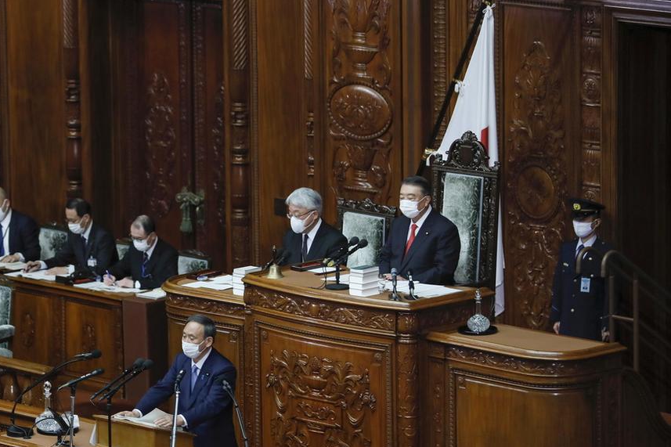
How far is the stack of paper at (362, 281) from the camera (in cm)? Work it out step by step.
Endpoints: (348, 284), (380, 284)
Real size ≈ 15.6 cm
Size in the image = 380 − 348 = 32 px
Focal length ≈ 3120 px
Depth = focal length × real size ÷ size in the image = 3120 × 15.6 ÷ 32 = 1521.0 cm
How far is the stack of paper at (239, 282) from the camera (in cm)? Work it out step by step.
Endpoints: (255, 266), (234, 295)
Real size ≈ 20.5 cm
Size in the image = √((255 − 234)² + (295 − 266)²) = 36 px
Depth = focal length × real size ÷ size in the image = 3120 × 20.5 ÷ 36 = 1776.7 cm
